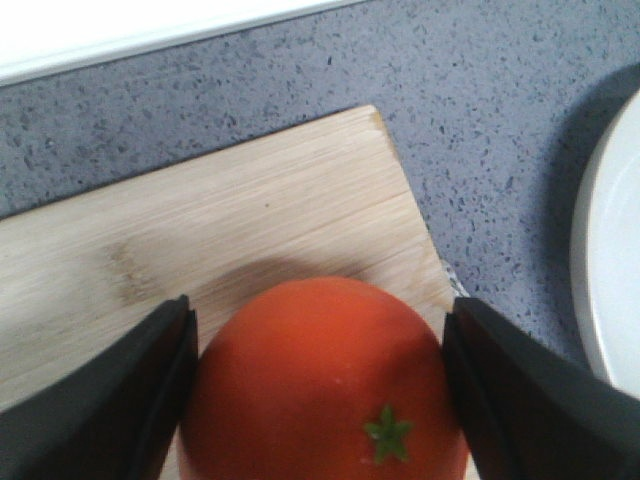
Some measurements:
1. What's the depth of pixel (x=21, y=404) in this frame in millimeters?
approx. 71 mm
2. What is the Euclidean distance between pixel (x=613, y=72) and pixel (x=475, y=127) in millimeters?
approx. 84 mm
3. What's the distance from my viewpoint to pixel (x=591, y=76) in millimeters?
approx. 229 mm
4. From the camera, how far is pixel (x=380, y=421) in millimeters?
approx. 93 mm
5. Estimate, in the real 3D scene, the distance from pixel (x=380, y=421) to pixel (x=62, y=72). (in millimeters)
approx. 144 mm
6. Report the depth value at pixel (x=62, y=72). (in millimeters)
approx. 160 mm
7. Please report the distance between the lens and pixel (x=471, y=167). (in millimeters)
approx. 203 mm
8. Is pixel (x=613, y=72) at less than 100 mm from the camera?
nope
